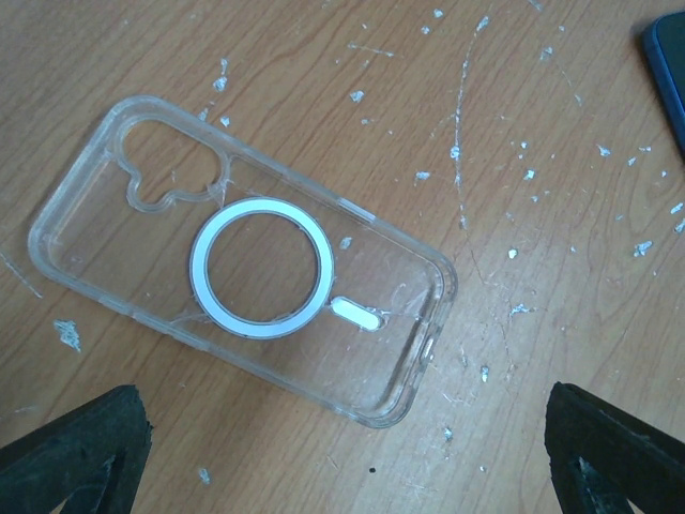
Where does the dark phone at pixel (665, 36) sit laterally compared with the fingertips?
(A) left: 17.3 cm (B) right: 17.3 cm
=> (B)
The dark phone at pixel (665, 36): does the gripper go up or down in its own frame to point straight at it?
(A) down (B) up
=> (B)
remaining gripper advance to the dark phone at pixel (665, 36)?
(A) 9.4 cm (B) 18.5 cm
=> (B)
